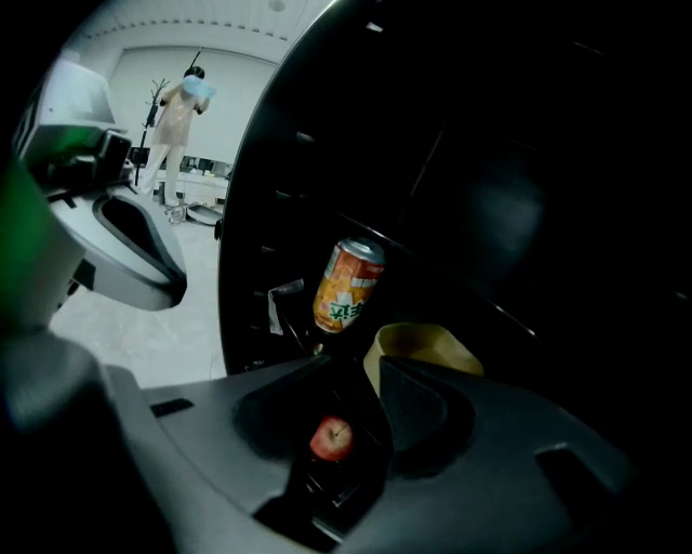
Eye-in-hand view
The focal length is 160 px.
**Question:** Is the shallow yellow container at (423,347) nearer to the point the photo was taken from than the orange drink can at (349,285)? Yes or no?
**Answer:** No.

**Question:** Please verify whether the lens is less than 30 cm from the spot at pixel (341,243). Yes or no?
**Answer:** Yes.

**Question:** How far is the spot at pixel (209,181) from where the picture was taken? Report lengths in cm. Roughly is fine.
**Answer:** 166 cm.

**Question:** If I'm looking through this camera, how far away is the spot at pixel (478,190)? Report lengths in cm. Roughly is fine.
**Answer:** 23 cm.

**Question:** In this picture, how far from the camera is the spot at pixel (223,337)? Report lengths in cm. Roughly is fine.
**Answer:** 22 cm.

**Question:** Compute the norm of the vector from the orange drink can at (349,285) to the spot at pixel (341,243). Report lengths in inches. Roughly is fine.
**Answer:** 2 in.

